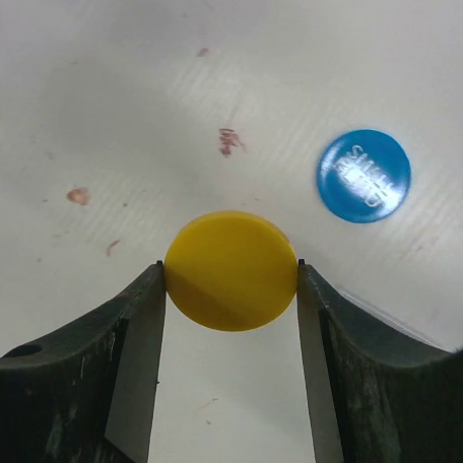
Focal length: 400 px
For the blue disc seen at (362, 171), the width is 2.0in.
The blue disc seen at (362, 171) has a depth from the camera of 8.5in.
